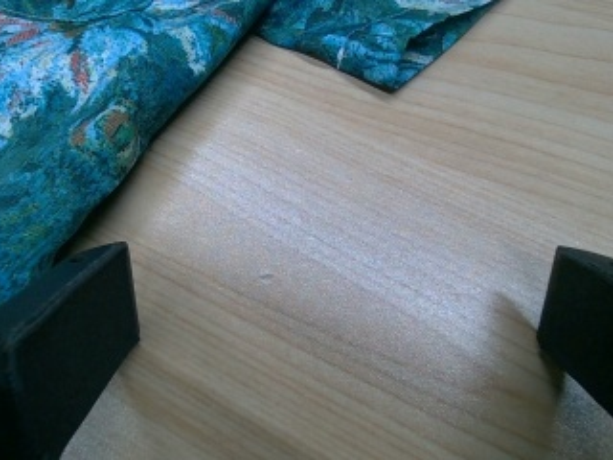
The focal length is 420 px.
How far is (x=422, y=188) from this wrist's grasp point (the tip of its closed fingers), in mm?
31

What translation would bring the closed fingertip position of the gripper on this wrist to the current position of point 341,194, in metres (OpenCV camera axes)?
(0.003, -0.016, 0.002)

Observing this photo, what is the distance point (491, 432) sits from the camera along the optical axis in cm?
8.8

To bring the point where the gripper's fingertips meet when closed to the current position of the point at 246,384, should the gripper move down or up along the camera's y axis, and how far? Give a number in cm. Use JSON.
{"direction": "down", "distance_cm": 2.8}

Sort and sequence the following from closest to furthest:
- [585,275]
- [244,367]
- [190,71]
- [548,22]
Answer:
[585,275] → [244,367] → [190,71] → [548,22]

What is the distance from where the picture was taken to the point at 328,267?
10.5 cm

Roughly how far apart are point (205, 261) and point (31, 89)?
73 mm

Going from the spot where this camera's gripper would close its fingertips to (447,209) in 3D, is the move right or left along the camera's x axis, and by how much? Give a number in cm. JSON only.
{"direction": "right", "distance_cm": 3.1}

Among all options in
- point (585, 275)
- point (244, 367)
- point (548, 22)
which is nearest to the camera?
point (585, 275)

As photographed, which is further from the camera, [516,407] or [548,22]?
[548,22]

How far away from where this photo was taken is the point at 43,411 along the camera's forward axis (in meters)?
0.056

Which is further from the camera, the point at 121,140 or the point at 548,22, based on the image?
the point at 548,22

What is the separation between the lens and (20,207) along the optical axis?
99mm

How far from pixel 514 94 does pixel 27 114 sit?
0.145 m

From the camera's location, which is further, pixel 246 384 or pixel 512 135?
pixel 512 135

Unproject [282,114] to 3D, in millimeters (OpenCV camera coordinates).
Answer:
(-7, -36, 128)

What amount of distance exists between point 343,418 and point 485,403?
31mm

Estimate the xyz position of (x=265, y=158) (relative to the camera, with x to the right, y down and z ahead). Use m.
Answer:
(-0.012, -0.021, 0.120)

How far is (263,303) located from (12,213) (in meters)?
0.065

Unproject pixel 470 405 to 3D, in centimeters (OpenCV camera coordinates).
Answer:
(3.5, 3.8, 9.1)

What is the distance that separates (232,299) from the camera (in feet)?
0.331

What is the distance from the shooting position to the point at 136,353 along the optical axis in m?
0.094

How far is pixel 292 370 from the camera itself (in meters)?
0.093

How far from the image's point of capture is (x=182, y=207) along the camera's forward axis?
0.112m

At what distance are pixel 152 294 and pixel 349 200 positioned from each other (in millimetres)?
56

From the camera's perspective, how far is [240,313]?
3.91 inches

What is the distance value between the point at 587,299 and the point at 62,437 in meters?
0.087
